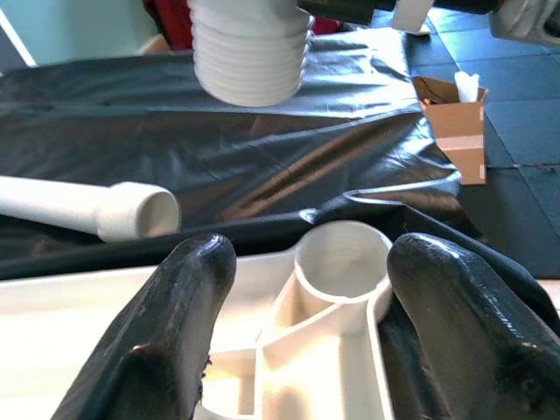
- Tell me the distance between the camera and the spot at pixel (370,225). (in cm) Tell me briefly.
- Close to 19.4 cm.
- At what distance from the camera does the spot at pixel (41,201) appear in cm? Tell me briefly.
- Maybe 23.2 cm.
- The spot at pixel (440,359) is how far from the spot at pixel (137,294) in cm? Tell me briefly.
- They're about 6.5 cm apart.
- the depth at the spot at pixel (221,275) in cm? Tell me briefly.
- Close to 9.3 cm.
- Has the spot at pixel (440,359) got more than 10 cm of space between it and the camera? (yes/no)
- No.
